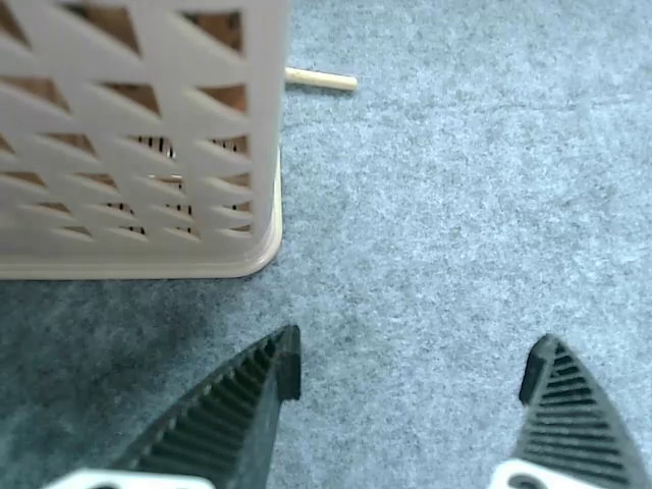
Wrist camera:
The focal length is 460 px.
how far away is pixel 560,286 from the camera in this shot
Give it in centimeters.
19 centimeters
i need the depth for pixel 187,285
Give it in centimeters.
17 centimeters
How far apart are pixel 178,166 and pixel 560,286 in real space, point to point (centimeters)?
16 centimeters
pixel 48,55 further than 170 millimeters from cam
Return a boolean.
False
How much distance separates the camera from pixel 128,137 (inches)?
4 inches
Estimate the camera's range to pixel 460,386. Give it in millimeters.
169 millimeters
